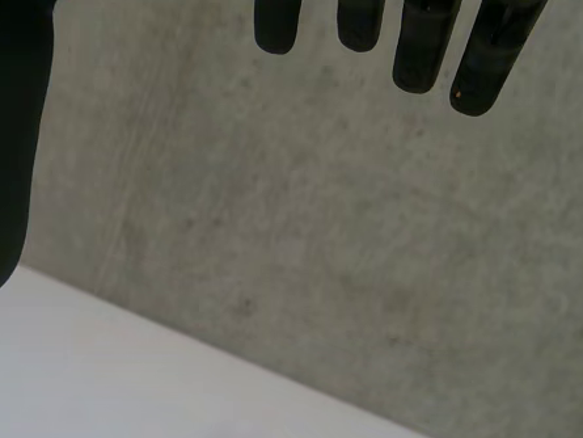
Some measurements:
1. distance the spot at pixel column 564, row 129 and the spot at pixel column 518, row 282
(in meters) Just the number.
0.196
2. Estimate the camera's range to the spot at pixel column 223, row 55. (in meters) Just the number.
0.661
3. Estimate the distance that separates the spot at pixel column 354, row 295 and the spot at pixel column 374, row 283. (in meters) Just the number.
0.031
